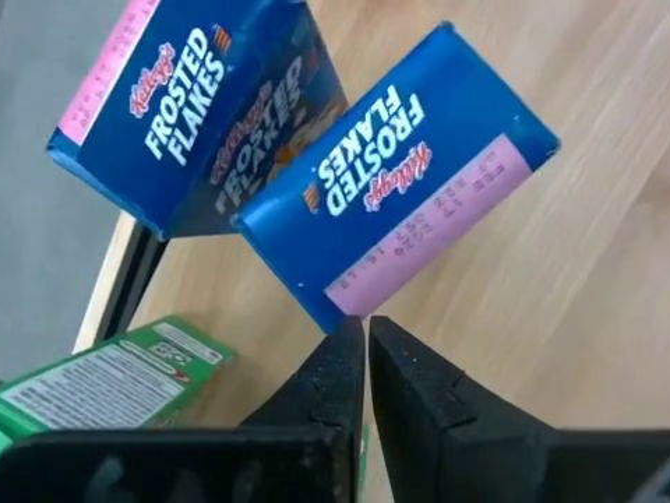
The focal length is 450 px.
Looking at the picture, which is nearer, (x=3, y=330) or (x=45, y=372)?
(x=45, y=372)

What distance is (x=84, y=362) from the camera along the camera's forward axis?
16.4 cm

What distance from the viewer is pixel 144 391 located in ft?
0.549

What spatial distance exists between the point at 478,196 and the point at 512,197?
0.429ft

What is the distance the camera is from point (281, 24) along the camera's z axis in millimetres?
111

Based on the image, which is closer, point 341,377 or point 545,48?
point 341,377

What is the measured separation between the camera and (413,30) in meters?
0.222

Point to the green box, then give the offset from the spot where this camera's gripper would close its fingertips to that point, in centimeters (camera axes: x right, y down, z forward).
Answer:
(98, 391), offset (-9.0, 2.9, 4.4)

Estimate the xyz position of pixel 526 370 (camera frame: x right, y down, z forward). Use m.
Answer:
(0.095, 0.059, 0.226)

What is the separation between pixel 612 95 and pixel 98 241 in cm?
126.5

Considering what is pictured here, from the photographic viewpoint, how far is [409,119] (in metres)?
0.104

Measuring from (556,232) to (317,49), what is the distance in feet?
0.488

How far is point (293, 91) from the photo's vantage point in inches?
5.53

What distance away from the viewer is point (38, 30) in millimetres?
1207

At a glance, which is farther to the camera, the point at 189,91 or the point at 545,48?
the point at 545,48

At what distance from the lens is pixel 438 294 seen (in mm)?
228

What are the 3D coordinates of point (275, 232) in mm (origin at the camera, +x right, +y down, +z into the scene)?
(-15, -5, 110)

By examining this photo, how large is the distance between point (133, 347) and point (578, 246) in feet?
0.691
